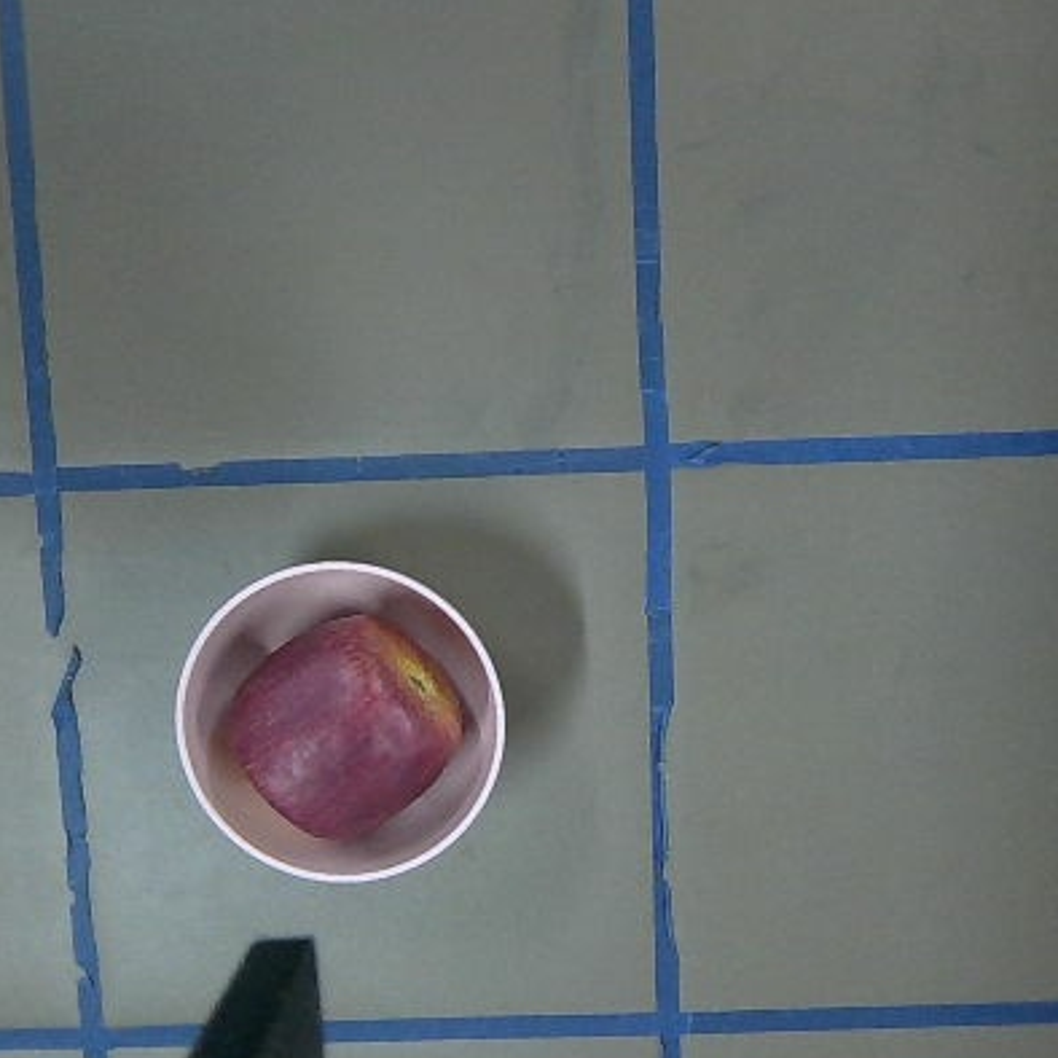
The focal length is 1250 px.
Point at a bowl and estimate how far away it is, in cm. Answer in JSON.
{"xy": [310, 594], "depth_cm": 48.6}
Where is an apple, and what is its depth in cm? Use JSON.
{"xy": [345, 720], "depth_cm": 45.7}
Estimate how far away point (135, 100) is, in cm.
48.4
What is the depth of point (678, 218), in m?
0.486
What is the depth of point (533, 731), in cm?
51.1
